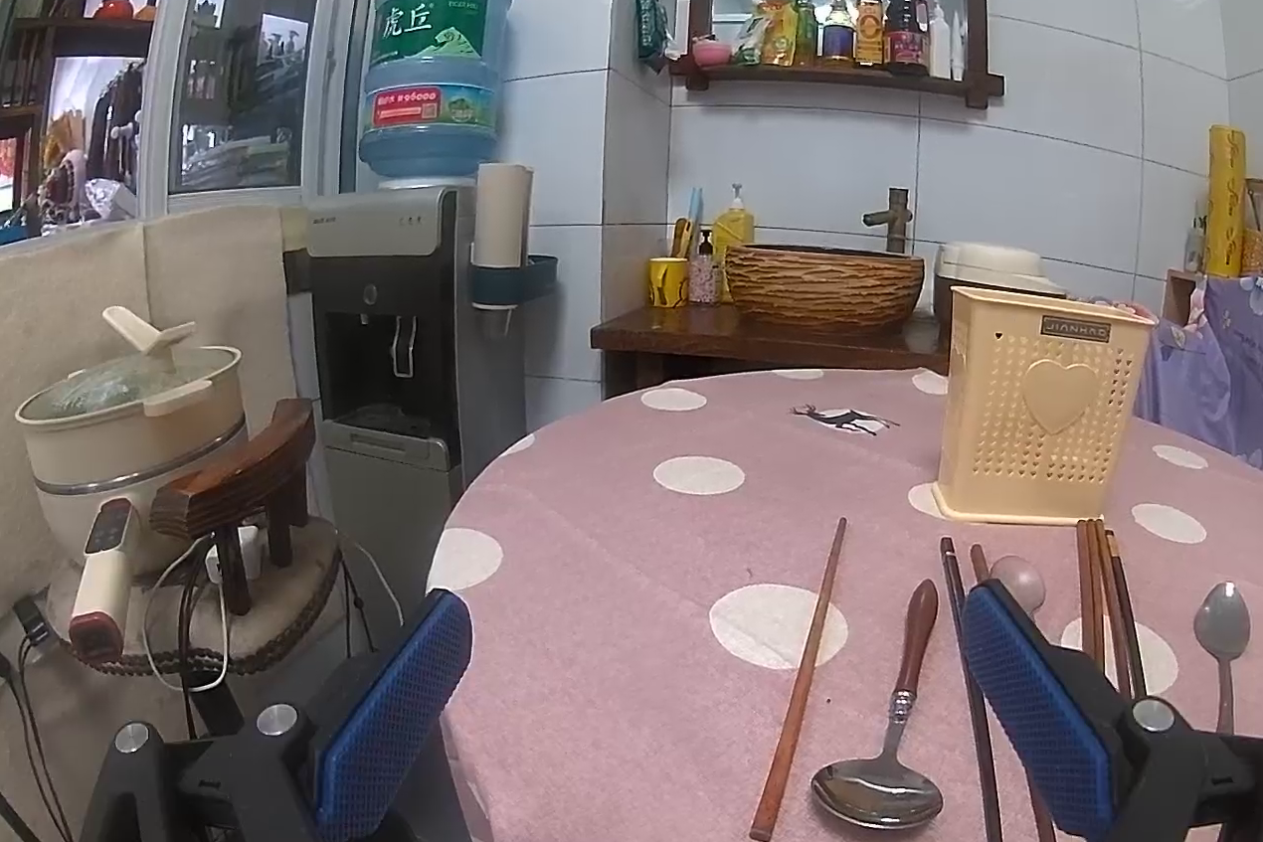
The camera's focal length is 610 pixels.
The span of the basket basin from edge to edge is 5.3 inches.
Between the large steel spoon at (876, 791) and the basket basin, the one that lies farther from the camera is the basket basin.
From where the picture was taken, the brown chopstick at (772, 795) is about 7.2 inches away.
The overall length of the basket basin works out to 13.6 inches.
